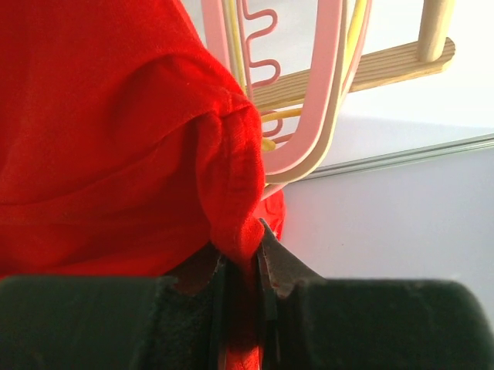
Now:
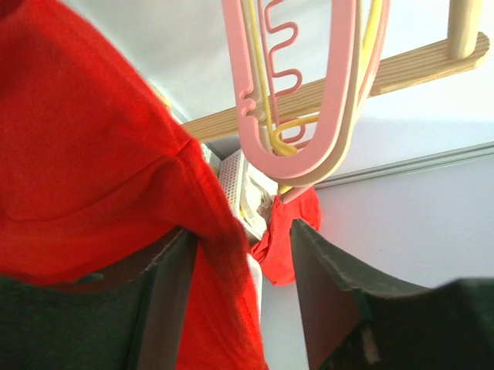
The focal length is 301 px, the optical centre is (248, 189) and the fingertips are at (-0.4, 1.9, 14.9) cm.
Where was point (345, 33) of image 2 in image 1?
[332, 22]
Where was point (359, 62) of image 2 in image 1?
[344, 52]
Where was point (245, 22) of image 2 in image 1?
[222, 4]
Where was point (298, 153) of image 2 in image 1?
[279, 148]
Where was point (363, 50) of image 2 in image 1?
[348, 41]
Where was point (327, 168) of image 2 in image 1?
[310, 163]
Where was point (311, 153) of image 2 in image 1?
[294, 148]
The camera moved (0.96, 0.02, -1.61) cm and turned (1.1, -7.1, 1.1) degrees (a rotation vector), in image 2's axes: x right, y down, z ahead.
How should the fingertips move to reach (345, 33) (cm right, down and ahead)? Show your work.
Same point in image 1: (332, 22)
Lens distortion: small
Without the rotation = (332, 22) rotated by (-1.1, 7.1, -1.1) degrees = (369, 21)
Shift in x = 369 − 345 = 24 px
Pixels from centre = 369 − 248 = 121 px
Depth = (focal length × move right − pixels from centre × move ahead) ÷ shift = (301 × 0.96 − 121 × (-1.61)) ÷ 24 = (288.96 − (-194.81)) ÷ 24 = 483.77 ÷ 24 = 20.2 cm
Right of the camera ≈ 6.6 cm
Down from the camera ≈ -10.6 cm
Offset = (right, down, depth) − fingertips = (6.6, -10.6, 20.2) − (-0.4, 1.9, 14.9) = (7.0, -12.5, 5.3) cm
Between the fingers? no
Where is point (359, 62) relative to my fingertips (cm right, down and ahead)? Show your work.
Same point in image 1: (344, 52)
Lens distortion: small
Without the rotation = (344, 52) rotated by (-1.1, 7.1, -1.1) degrees = (383, 50)
Shift in x = 383 − 359 = 24 px
Pixels from centre = 383 − 248 = 135 px
Depth = (focal length × move right − pixels from centre × move ahead) ÷ shift = (301 × 0.96 − 135 × (-1.61)) ÷ 24 = (288.96 − (-217.35)) ÷ 24 = 506.31 ÷ 24 = 21.1 cm
Right of the camera = (x − centre x) × depth ÷ focal length = (359 − 248) × 21.1 ÷ 301 = 7.8 cm
Down from the camera = (y − centre y) × depth ÷ focal length = (62 − 189) × 21.1 ÷ 301 = -8.9 cm
Offset = (right, down, depth) − fingertips = (7.8, -8.9, 21.1) − (-0.4, 1.9, 14.9) = (8.2, -10.8, 6.2) cm
Between the fingers? no
